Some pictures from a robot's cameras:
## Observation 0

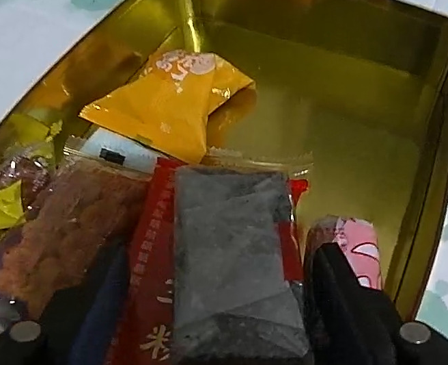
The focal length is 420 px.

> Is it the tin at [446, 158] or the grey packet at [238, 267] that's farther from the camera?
the tin
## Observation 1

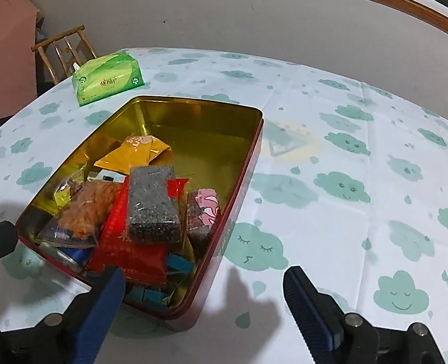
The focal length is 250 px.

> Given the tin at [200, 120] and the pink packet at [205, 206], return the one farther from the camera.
the tin
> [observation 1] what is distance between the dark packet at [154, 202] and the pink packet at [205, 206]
4.7 centimeters
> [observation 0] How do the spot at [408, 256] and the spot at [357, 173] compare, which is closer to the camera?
the spot at [408, 256]
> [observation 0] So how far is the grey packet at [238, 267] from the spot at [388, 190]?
10.9 centimeters
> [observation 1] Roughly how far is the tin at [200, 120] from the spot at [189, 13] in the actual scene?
116.3 centimeters
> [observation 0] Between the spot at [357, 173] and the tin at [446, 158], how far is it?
5.3 centimeters
